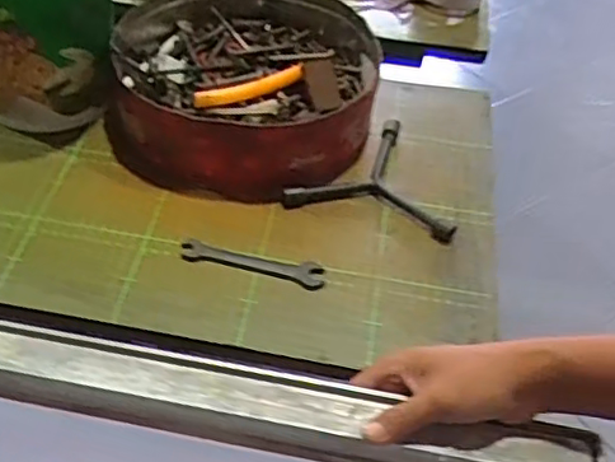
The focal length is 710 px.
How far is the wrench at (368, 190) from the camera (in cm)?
68.3
